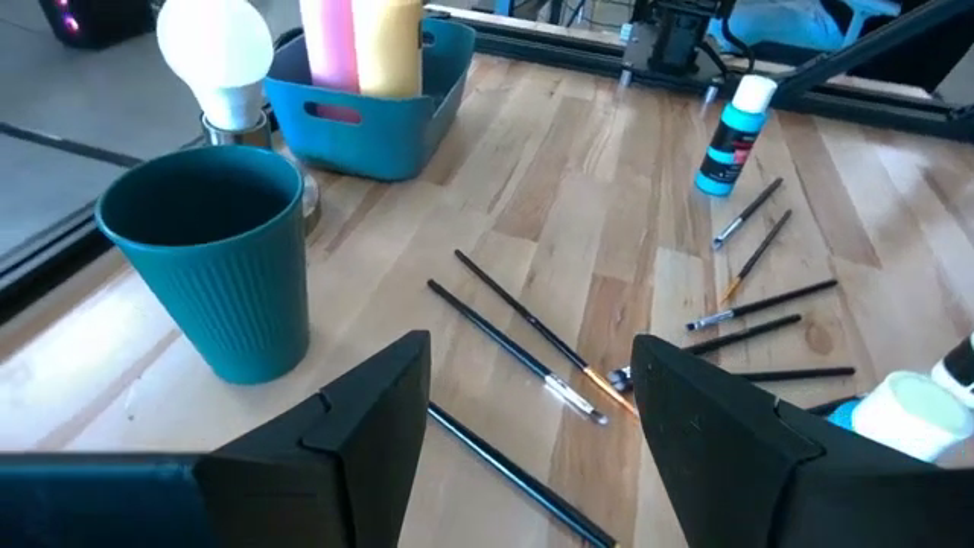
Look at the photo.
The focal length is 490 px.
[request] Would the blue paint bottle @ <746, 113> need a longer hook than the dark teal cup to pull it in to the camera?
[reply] yes
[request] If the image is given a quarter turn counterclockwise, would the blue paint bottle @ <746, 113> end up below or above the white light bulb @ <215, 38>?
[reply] above
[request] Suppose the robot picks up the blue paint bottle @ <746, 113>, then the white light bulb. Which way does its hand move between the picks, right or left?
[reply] left
